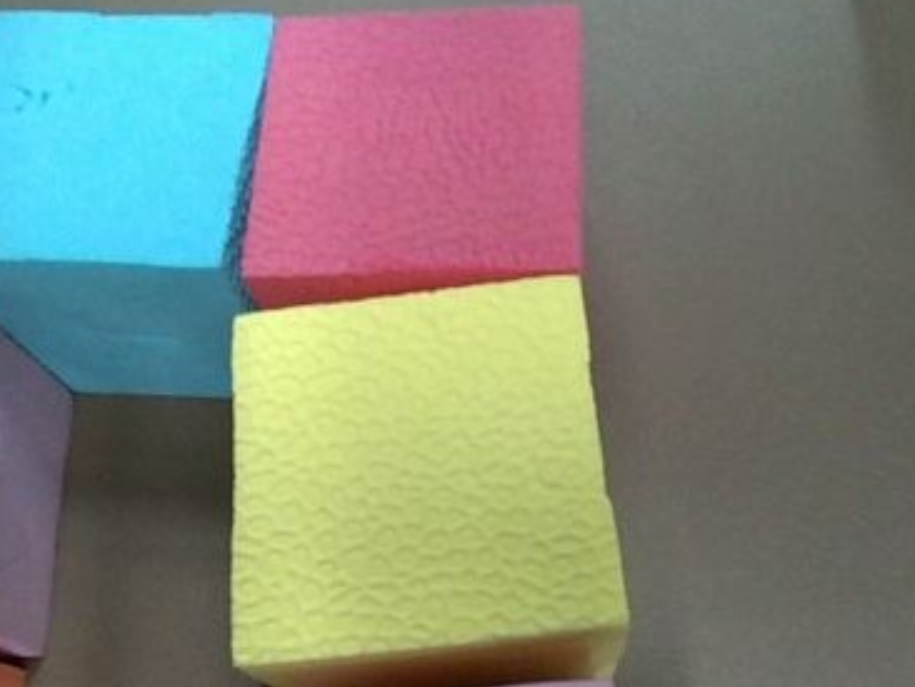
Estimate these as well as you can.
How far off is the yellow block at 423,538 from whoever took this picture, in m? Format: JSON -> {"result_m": 0.146}
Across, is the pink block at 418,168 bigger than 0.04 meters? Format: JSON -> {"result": true}
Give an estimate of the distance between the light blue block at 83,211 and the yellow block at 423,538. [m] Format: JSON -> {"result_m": 0.093}
